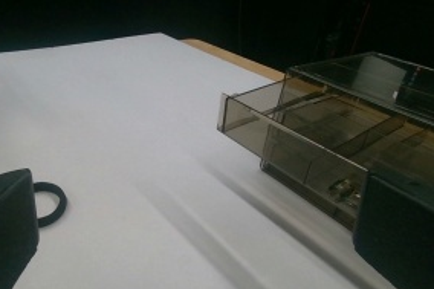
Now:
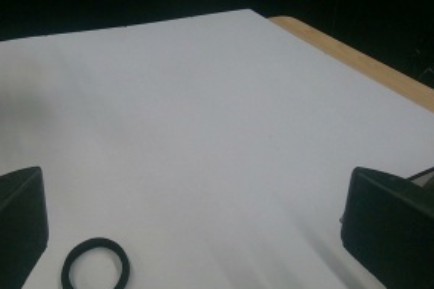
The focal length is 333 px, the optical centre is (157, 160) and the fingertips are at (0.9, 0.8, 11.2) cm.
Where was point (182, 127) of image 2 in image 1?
[107, 113]
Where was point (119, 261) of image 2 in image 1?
[57, 197]
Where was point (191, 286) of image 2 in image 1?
[119, 207]
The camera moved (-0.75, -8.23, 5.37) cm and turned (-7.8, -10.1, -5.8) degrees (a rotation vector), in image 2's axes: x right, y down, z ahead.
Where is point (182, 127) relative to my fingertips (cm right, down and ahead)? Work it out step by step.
Match in image 1: (107, 113)
Lens distortion: small
Corrected for the turn = (107, 113) rotated by (7.8, 10.1, 5.8) degrees = (173, 64)
Shift in y = 64 - 127 = -63 px
Pixels from centre = 64 - 160 = -96 px
Depth = (focal length * move down - pixels from centre * move ahead) / shift = (333 * (-8.23) - (-96) * 5.37) / (-63) = (-2740.59 - (-515.52)) / (-63) = -2225.07 / (-63) = 35.3 cm
Right of the camera = (x - centre x) * depth / focal length = (182 - 157) * 35.3 / 333 = 2.7 cm
Down from the camera = (y - centre y) * depth / focal length = (127 - 160) * 35.3 / 333 = -3.5 cm
Offset = (right, down, depth) - fingertips = (2.7, -3.5, 35.3) - (0.9, 0.8, 11.2) = (1.8, -4.3, 24.1) cm
If I closed now, would that point be between the fingertips? no
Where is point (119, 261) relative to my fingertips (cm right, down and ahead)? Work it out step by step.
Match in image 1: (57, 197)
Lens distortion: small
Corrected for the turn = (57, 197) rotated by (7.8, 10.1, 5.8) degrees = (118, 144)
Shift in y = 144 - 261 = -117 px
Pixels from centre = 144 - 160 = -16 px
Depth = (focal length * move down - pixels from centre * move ahead) / shift = (333 * (-8.23) - (-16) * 5.37) / (-117) = (-2740.59 - (-85.92)) / (-117) = -2654.67 / (-117) = 22.7 cm
Right of the camera = (x - centre x) * depth / focal length = (119 - 157) * 22.7 / 333 = -2.6 cm
Down from the camera = (y - centre y) * depth / focal length = (261 - 160) * 22.7 / 333 = 6.9 cm
Offset = (right, down, depth) - fingertips = (-2.6, 6.9, 22.7) - (0.9, 0.8, 11.2) = (-3.5, 6.1, 11.5) cm
If I closed now, would that point be between the fingertips? no
